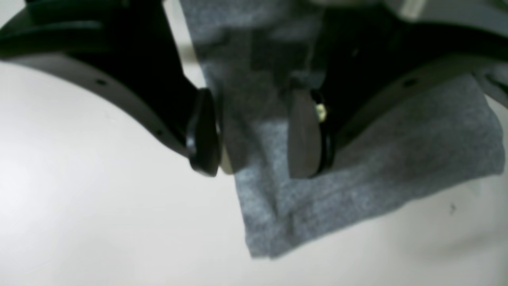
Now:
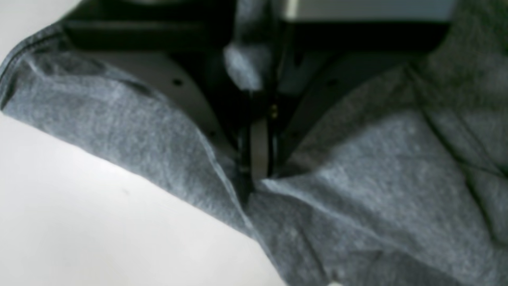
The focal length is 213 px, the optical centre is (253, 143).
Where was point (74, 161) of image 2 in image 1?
[38, 98]
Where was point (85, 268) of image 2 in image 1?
[76, 236]
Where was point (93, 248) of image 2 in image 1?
[86, 204]
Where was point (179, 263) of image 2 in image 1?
[209, 187]
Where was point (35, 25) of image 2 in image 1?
out of view
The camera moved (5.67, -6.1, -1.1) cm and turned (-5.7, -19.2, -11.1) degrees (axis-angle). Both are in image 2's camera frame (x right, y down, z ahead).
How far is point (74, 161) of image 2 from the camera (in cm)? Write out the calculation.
Same point in image 1: (38, 98)
Lens distortion: small
Without the rotation = (38, 98) rotated by (5.7, 19.2, 11.1) degrees = (156, 60)
Disparity in y = 60 - 161 = -101 px
Pixels from centre = 60 - 143 = -83 px
Depth = (focal length · move down - pixels from centre · move ahead) / disparity = (213 · (-6.1) - (-83) · (-1.1)) / (-101) = (-1299.3 - 91.3) / (-101) = -1390.6 / (-101) = 13.8 cm
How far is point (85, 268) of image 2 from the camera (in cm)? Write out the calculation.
Same point in image 1: (76, 236)
Lens distortion: small
Without the rotation = (76, 236) rotated by (5.7, 19.2, 11.1) degrees = (167, 175)
Disparity in y = 175 - 268 = -93 px
Pixels from centre = 175 - 143 = 32 px
Depth = (focal length · move down - pixels from centre · move ahead) / disparity = (213 · (-6.1) - 32 · (-1.1)) / (-93) = (-1299.3 - (-35.2)) / (-93) = -1264.1 / (-93) = 13.6 cm
